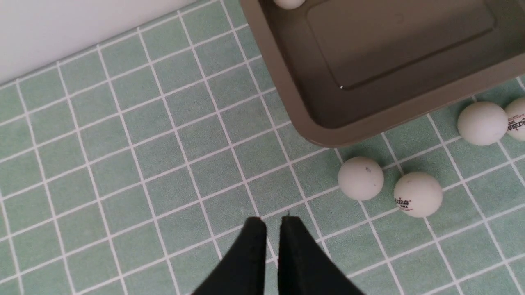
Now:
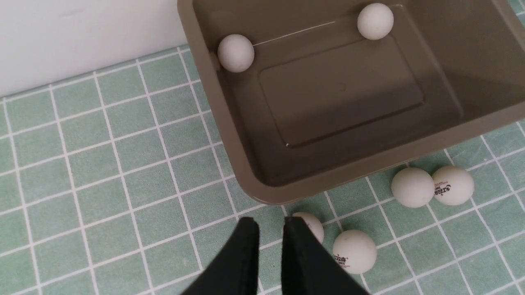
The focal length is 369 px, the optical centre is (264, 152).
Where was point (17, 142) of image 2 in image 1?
[74, 103]
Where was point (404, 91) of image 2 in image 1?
[471, 17]
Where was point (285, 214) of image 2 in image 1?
[339, 161]
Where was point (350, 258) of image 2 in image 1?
[413, 201]
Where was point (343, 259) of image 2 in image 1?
[406, 202]
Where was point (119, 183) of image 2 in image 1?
[173, 137]
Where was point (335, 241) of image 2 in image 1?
[396, 185]
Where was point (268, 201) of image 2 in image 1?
[325, 144]
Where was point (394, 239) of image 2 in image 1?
[461, 181]
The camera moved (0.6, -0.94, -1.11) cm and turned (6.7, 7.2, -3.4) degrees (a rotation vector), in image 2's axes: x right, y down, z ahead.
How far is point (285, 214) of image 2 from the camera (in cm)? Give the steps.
In image 1: (339, 161)
Lens distortion: small
Without the rotation = (339, 161) rotated by (-6.7, -7.2, 3.4) degrees = (290, 207)
Disparity in y = 207 - 214 = -7 px, too small to triangulate
Depth by eye ~ 37.8 cm
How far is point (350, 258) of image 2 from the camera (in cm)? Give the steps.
In image 1: (413, 201)
Lens distortion: small
Without the rotation = (413, 201) rotated by (-6.7, -7.2, 3.4) degrees = (360, 250)
Disparity in x = 360 - 350 = 10 px
Pixels from centre = 360 - 264 = 96 px
Depth = (focal length * move right - pixels from centre * move ahead) / disparity = (369 * 0.6 - 96 * (-1.11)) / 10 = (221.4 - (-106.56)) / 10 = 327.96 / 10 = 32.8 cm
